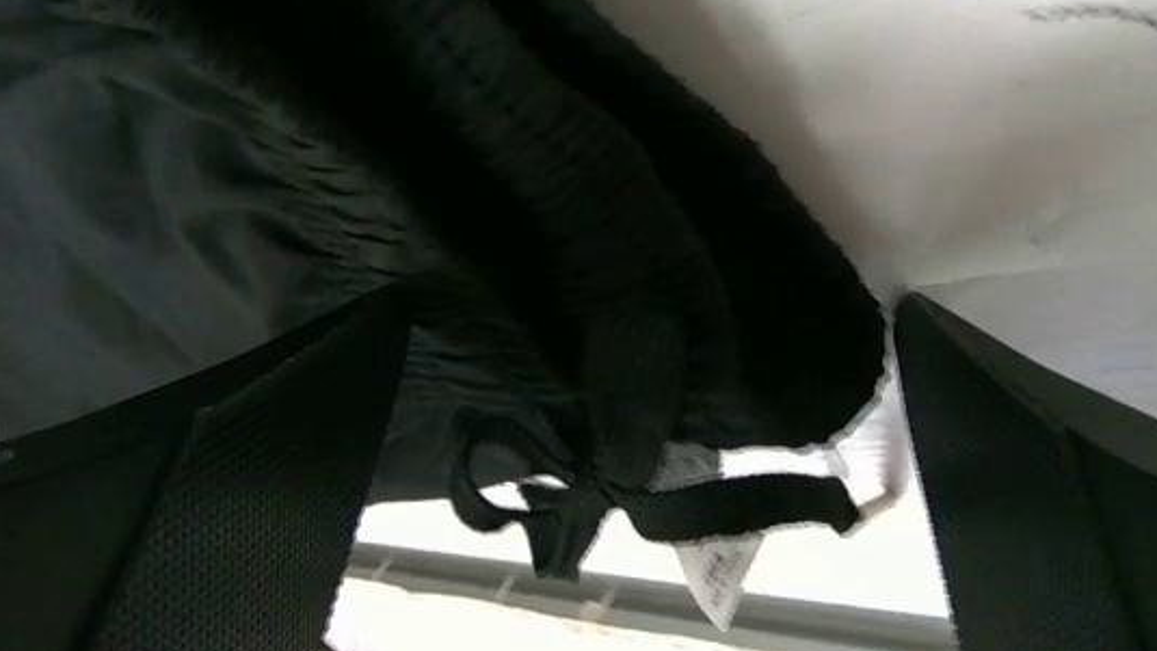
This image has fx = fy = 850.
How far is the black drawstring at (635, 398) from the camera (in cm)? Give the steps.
True size: about 3.9 cm
Edges: (622, 321), (660, 541)
Size in the image = sqrt((660 - 622)^2 + (541 - 321)^2) = 223 px
Depth = focal length * true size / size in the image = 850 * 3.9 / 223 = 14.9 cm
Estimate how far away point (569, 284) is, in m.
0.143
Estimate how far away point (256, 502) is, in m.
0.096
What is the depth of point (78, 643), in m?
0.069
